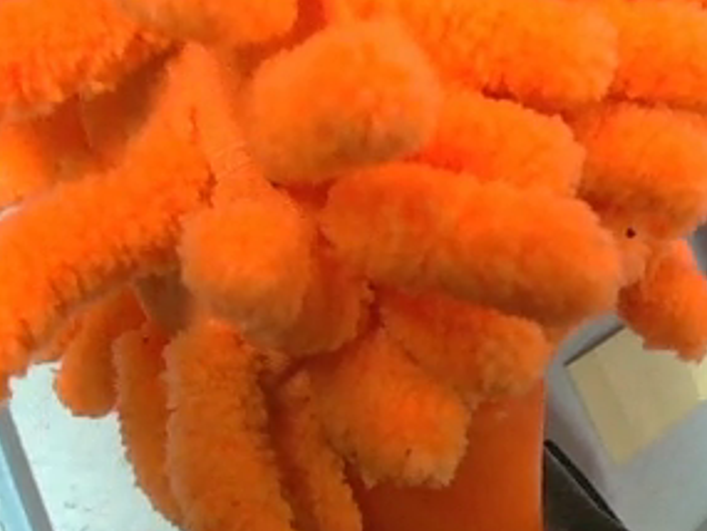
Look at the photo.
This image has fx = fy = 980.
Work out how far the point at (514, 58) is from the camera's viewpoint. (in mm) Just the number.
=> 69
how far between the point at (628, 460) and the point at (192, 514)
(in mm) Just the number.
=> 378
What is the distance between the camera and the point at (360, 236) in mm? Just the number.
=> 70
Let me know the depth of the point at (628, 460). (in mm) Just the number.
=> 422
How far does the camera sit from the point at (393, 460) in mm? Just the number.
=> 74
